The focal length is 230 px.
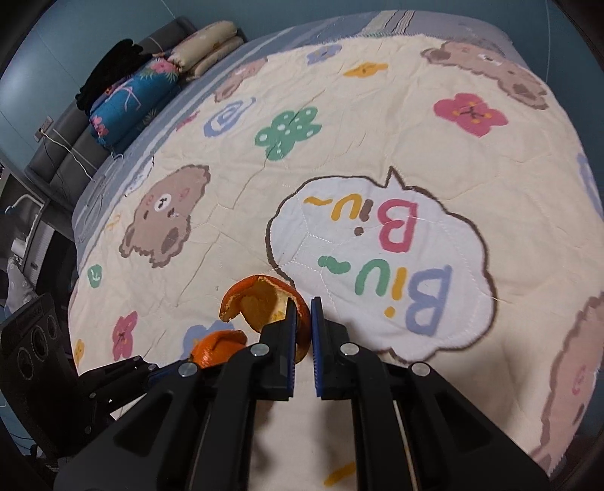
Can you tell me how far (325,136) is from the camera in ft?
0.783

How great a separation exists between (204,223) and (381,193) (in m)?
0.203

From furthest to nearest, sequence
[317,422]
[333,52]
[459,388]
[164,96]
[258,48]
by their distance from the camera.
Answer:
[164,96] → [258,48] → [333,52] → [317,422] → [459,388]

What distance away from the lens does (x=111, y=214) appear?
0.430m

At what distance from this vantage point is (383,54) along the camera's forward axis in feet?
0.892

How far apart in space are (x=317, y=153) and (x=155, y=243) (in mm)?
261

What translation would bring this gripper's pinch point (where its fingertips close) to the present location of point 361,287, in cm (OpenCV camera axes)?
(3.9, -0.7, 2.6)

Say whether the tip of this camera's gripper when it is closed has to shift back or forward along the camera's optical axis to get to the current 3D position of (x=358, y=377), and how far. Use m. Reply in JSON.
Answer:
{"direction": "back", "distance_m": 0.063}

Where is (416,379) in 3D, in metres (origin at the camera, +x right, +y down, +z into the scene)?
(0.039, 0.046, 0.063)

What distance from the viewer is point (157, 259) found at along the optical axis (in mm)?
277

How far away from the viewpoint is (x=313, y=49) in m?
0.382

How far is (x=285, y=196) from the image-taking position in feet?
0.734

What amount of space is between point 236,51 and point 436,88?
5.364ft

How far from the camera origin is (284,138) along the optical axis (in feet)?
0.875

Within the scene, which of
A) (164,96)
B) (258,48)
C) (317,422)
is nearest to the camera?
(317,422)

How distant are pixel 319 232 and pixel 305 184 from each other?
5.7cm

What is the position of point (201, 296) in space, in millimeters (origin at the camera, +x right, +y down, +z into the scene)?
(-104, 52, 217)

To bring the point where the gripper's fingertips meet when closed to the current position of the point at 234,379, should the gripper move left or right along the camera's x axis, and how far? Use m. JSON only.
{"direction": "left", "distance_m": 0.023}

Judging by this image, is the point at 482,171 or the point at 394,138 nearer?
the point at 482,171

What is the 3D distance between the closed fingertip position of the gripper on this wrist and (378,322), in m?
0.051

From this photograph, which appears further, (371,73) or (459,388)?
(371,73)

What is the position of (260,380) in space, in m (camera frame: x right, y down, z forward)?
(-0.015, 0.046, 0.068)

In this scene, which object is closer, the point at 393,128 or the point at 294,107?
the point at 393,128

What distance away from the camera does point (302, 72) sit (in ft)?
1.121

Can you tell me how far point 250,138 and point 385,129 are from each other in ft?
0.613

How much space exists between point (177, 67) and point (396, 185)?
156.9 centimetres

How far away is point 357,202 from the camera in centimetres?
18.6
